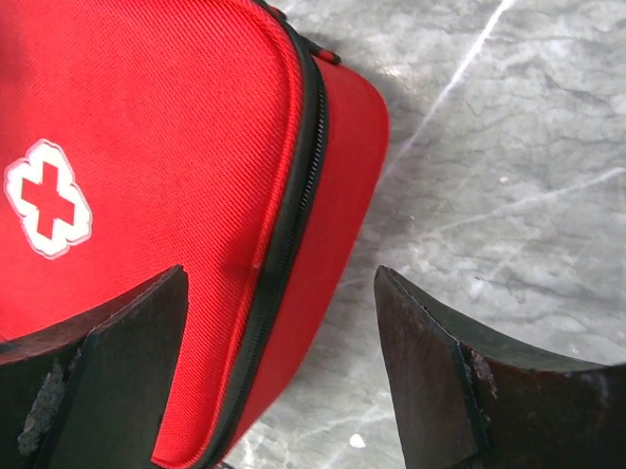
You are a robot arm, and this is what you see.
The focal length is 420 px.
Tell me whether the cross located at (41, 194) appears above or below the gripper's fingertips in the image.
The cross located at (41, 194) appears above the gripper's fingertips in the image.
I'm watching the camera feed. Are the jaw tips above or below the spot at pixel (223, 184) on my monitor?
In the photo, the jaw tips are below the spot at pixel (223, 184).
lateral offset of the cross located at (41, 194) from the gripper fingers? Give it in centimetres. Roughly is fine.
Looks like 12 cm left.
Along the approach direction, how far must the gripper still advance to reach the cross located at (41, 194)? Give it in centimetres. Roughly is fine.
6 cm along the approach axis.
